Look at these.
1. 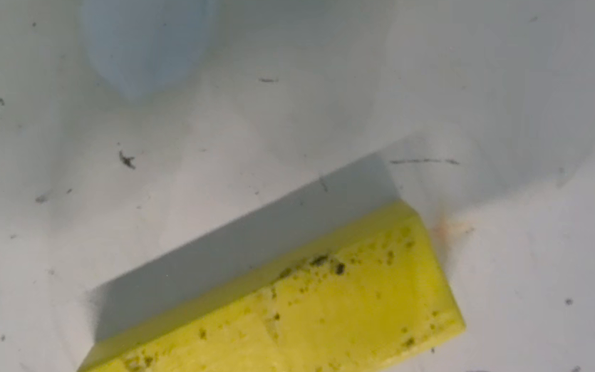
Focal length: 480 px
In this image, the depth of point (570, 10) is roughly 128 millimetres.
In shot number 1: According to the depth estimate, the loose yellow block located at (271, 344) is 122 millimetres from the camera.
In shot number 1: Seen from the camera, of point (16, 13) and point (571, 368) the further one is point (571, 368).
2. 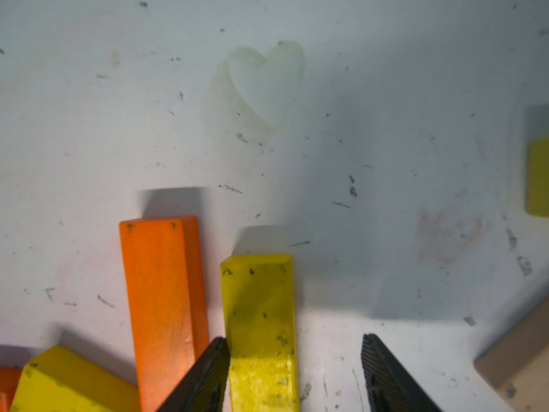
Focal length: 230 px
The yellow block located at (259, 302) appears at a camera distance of 92 millimetres.
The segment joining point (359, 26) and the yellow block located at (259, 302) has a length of 114 millimetres.
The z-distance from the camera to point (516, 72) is 89 millimetres.
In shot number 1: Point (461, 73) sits 128 millimetres from the camera.
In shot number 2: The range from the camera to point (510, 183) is 91 millimetres.
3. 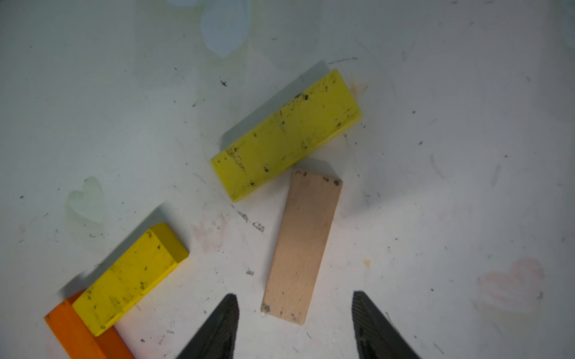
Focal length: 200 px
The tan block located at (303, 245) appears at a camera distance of 125 millimetres.
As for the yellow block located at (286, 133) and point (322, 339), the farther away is point (322, 339).
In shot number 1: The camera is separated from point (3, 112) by 119 millimetres.
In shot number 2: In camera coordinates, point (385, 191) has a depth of 98 millimetres.
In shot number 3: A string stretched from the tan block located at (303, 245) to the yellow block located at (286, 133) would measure 64 millimetres.
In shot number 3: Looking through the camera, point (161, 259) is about 135 millimetres away.
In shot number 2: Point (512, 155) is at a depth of 91 millimetres.
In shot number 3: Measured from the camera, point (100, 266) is 161 millimetres away.
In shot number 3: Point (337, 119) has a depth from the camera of 115 millimetres.
